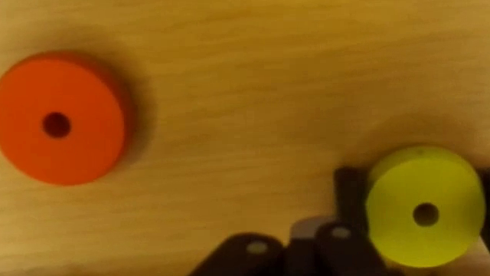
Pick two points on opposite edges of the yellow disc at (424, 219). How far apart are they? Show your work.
Real span ≈ 3.7 cm
Edge pixels: (424, 146), (424, 268)
Apparent span = 268 - 146 = 122 px
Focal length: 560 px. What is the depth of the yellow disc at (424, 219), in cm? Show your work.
Distance from the camera = focal length × real span / apparent span = 560 × 3.7 / 122 = 17.0 cm
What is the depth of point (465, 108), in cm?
16.7
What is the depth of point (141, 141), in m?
0.164
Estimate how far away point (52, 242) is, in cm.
17.1
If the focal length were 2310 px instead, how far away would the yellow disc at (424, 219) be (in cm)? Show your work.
Distance from the camera = focal length × real span / apparent span = 2310 × 3.7 / 122 = 70.1 cm
